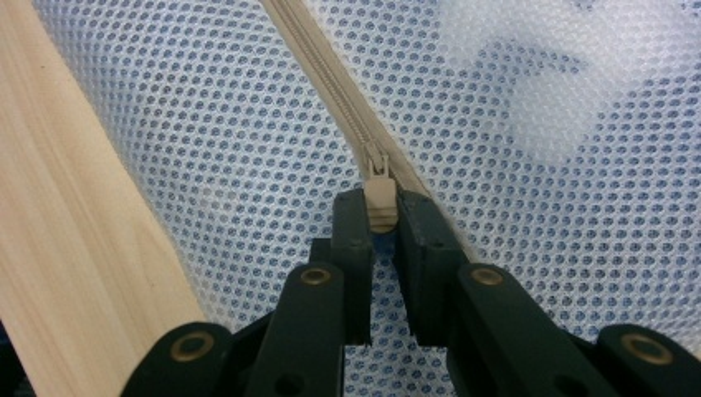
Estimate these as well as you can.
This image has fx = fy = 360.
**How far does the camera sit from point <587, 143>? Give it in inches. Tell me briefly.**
In this image, the depth of point <587, 143> is roughly 4.3 in.

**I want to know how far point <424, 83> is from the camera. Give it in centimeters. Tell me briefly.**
Looking through the camera, point <424, 83> is about 11.2 cm away.

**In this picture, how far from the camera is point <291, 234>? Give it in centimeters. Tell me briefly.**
Point <291, 234> appears at a camera distance of 10.6 cm.

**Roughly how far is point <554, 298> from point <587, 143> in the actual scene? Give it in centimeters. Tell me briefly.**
The segment joining point <554, 298> and point <587, 143> has a length of 4.9 cm.

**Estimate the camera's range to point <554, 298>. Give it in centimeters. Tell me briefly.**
Point <554, 298> is at a depth of 9.7 cm.

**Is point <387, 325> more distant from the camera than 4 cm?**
Yes

